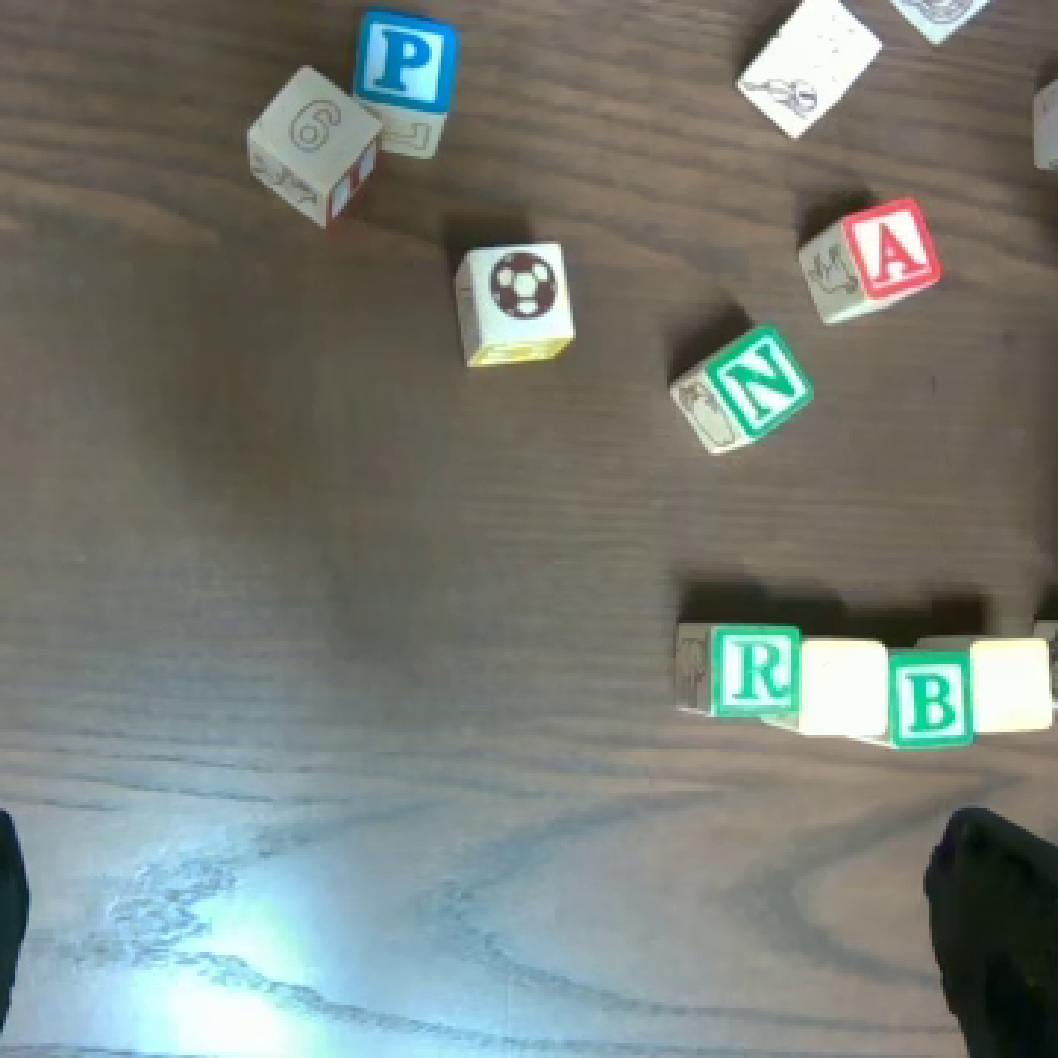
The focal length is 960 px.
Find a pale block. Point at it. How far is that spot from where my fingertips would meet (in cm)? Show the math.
Where the fingertips would meet: at (458, 869), depth ≈ 9.5 cm
Pale block: at (509, 280), depth ≈ 29.4 cm
Ahead = object depth - fingertip depth = 29.4 - 9.5 = 19.9 cm
Right of the fingertips ≈ 1.4 cm
Down from the fingertips ≈ -11.1 cm
Distance = √(ahead² + right² + down²) = √(19.9² + 1.4² + (-11.1)²) = 22.8 cm
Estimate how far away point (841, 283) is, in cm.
32.6
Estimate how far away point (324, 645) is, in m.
0.308
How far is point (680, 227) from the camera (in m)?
0.338
